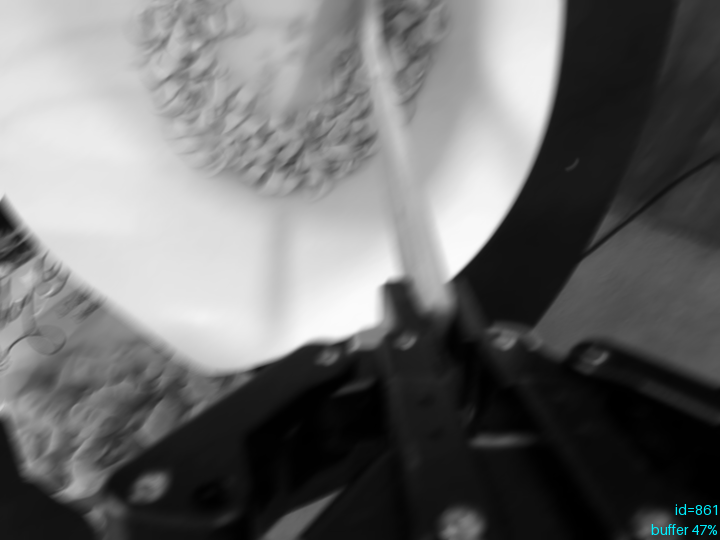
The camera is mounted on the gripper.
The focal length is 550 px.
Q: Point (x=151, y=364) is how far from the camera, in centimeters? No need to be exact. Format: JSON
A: {"result_cm": 44}
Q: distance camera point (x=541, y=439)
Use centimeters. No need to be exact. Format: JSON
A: {"result_cm": 9}
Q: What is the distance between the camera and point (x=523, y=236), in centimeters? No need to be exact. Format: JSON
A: {"result_cm": 47}
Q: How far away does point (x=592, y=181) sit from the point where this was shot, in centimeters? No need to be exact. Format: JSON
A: {"result_cm": 45}
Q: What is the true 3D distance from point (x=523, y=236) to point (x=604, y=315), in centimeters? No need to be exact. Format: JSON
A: {"result_cm": 101}
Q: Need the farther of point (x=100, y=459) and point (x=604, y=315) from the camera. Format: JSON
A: {"result": "point (x=604, y=315)"}
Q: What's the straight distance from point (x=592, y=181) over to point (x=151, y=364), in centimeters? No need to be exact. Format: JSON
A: {"result_cm": 39}
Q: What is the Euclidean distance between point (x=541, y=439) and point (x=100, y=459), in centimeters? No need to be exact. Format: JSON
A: {"result_cm": 47}
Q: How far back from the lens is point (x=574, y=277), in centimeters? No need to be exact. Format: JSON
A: {"result_cm": 132}
